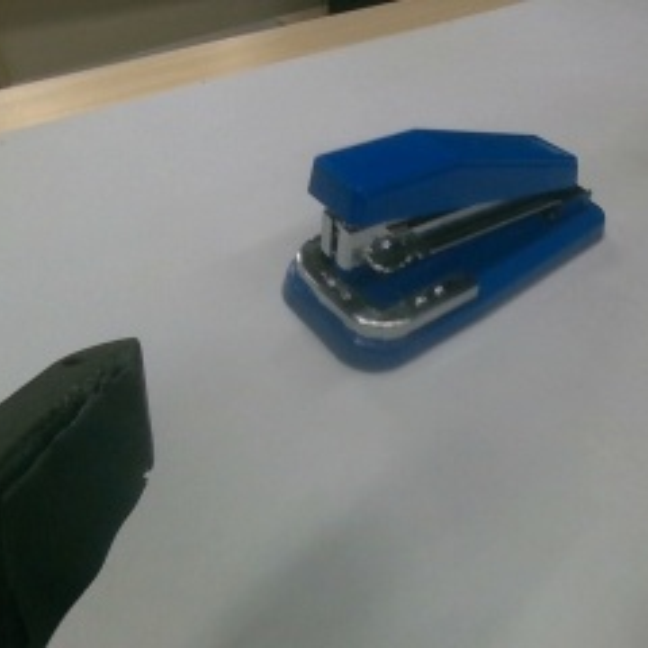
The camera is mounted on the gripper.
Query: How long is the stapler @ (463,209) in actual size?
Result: 4.5 in
